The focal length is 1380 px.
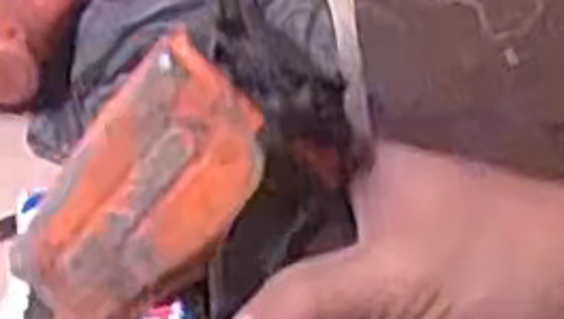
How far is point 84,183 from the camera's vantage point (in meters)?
0.413

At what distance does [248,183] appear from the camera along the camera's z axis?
39.6 cm

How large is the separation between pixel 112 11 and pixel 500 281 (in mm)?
479

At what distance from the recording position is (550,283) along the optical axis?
1.255 ft

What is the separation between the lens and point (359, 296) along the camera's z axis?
389 mm

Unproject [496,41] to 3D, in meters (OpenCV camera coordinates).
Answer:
(0.292, -0.161, 1.904)

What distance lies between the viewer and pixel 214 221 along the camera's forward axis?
40.1cm

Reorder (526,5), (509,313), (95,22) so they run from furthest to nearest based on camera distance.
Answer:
(526,5) → (95,22) → (509,313)

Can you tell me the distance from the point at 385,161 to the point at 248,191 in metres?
0.046

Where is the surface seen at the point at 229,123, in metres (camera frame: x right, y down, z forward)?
(-0.015, -0.010, 0.392)

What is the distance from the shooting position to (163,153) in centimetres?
39.8

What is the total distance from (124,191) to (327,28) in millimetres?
396

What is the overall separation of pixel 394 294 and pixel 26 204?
419 millimetres

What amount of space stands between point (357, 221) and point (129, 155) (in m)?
0.070

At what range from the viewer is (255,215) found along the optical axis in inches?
15.85

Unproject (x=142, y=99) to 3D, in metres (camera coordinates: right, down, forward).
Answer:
(-0.041, -0.017, 0.399)

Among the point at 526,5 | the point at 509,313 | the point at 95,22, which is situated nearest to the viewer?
the point at 509,313

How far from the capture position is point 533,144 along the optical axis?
1841mm

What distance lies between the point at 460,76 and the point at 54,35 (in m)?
1.068

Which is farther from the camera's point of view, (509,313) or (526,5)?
(526,5)

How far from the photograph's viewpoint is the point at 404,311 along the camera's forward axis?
0.387 meters

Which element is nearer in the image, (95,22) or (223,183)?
(223,183)

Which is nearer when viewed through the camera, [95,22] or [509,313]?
[509,313]
